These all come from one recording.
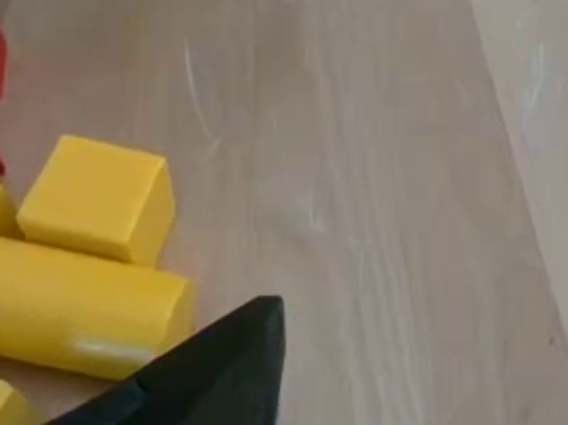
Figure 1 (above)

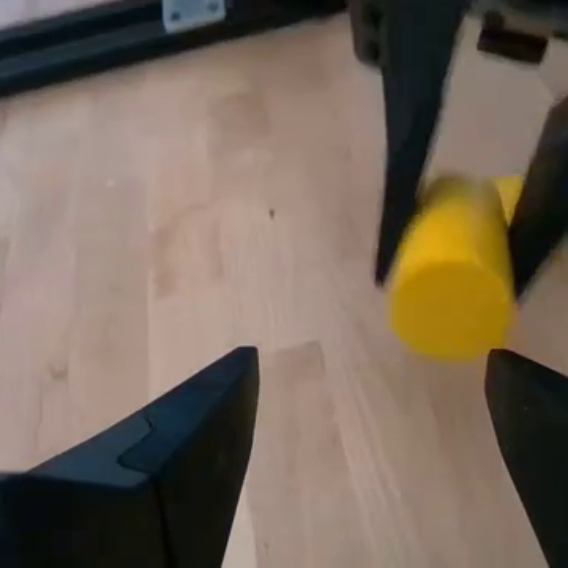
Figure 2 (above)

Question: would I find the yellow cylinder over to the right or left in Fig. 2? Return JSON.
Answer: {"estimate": "right"}

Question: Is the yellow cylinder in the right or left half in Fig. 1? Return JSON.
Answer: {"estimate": "left"}

